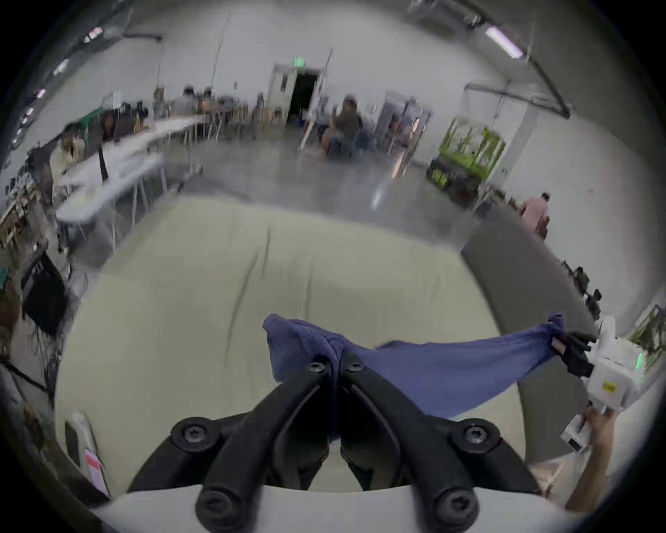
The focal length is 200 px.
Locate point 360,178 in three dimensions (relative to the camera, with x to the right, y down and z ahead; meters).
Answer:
(0.482, -1.562, 3.248)

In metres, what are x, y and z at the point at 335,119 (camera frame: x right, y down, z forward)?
(0.035, -2.683, 2.930)

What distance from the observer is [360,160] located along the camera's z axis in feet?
13.855

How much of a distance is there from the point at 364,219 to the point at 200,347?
83.92 inches

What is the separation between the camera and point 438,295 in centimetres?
87.6

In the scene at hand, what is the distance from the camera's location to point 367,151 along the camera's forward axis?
509.9cm

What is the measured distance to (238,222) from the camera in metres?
0.850

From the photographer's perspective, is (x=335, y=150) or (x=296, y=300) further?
(x=335, y=150)

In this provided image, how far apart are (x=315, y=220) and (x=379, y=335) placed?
2.181ft

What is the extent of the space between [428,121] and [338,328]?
7.418 m

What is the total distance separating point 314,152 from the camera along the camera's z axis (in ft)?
11.587

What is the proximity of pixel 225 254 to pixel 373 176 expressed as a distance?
3541mm

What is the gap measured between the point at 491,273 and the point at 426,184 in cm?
451.2

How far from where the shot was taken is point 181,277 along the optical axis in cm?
57.4

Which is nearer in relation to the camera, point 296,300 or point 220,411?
point 220,411

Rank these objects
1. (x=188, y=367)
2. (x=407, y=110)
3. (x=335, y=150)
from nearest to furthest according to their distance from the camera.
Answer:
(x=188, y=367) < (x=335, y=150) < (x=407, y=110)

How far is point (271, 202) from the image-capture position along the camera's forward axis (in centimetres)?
199.4

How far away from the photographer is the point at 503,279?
2.788ft

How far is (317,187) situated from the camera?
8.329 ft

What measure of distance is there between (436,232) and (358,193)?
4.339 feet

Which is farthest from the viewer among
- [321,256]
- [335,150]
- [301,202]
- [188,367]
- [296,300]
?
[335,150]

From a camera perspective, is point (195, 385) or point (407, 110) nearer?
point (195, 385)

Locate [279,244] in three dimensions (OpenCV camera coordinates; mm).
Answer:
(-230, -97, 819)
